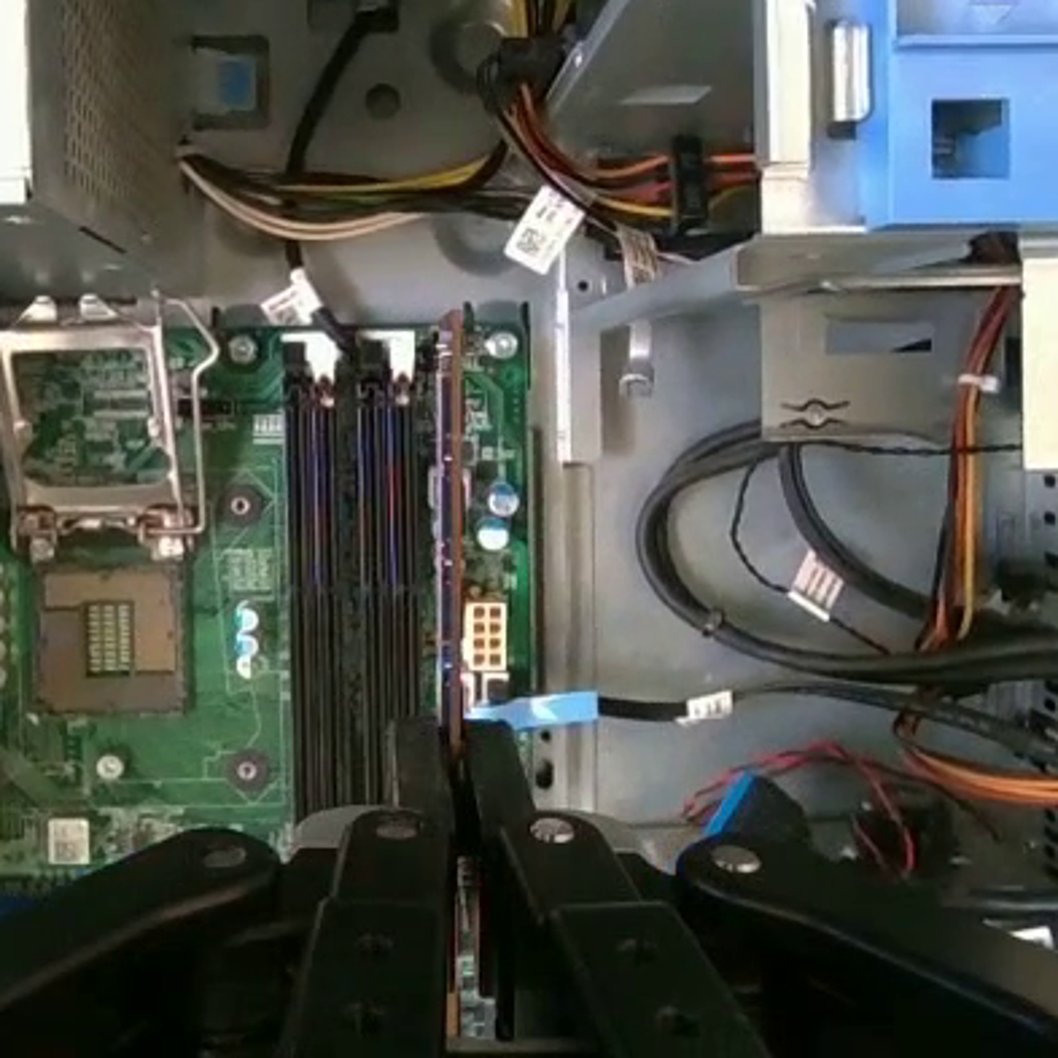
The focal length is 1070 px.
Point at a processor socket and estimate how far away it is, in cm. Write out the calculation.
Location: (111, 639)
Endpoints: (39, 639), (181, 639)
Size in the image = 181 - 39 = 142 px
Physical size: about 4.0 cm
Depth = focal length * physical size / size in the image = 1070 * 4.0 / 142 = 30.1 cm
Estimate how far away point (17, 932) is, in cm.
9.0
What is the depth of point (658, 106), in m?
0.247
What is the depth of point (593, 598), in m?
0.315
